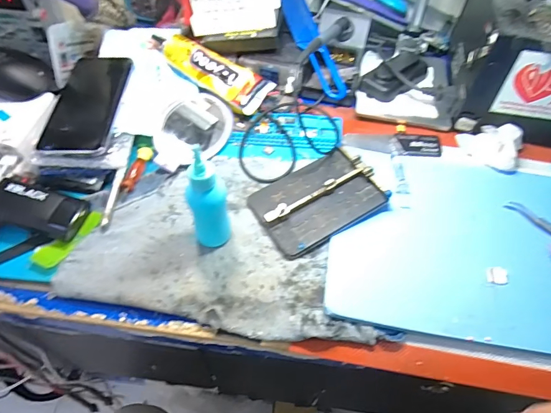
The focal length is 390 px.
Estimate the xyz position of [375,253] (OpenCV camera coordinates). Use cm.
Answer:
(9.8, 4.6, 38.1)

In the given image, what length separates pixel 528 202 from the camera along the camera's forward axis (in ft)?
1.355

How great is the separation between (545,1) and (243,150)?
374 millimetres

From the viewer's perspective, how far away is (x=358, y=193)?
408mm

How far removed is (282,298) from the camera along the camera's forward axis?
355 mm

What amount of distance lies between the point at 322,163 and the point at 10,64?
1.231 ft

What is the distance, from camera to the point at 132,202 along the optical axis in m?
0.419

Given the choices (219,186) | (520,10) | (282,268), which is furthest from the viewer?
(520,10)

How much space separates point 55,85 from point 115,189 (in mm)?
172

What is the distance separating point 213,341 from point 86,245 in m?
0.158

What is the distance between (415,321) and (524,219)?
16.9cm

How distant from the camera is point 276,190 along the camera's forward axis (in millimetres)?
424

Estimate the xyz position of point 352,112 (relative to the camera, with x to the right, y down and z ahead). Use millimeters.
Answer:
(100, -122, 505)

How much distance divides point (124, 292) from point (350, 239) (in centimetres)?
21.8

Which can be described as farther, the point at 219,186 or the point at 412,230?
the point at 412,230

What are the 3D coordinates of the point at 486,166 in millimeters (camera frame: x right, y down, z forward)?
(246, -47, 446)

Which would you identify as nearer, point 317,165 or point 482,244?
point 482,244

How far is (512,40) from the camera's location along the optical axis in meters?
0.386

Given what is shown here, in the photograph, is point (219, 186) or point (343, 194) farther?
point (343, 194)

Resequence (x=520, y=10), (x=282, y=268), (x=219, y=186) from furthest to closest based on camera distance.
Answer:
(x=520, y=10)
(x=282, y=268)
(x=219, y=186)

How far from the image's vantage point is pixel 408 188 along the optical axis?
42.0 cm

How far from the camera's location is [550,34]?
38.7cm

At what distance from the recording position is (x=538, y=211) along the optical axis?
40.6 cm
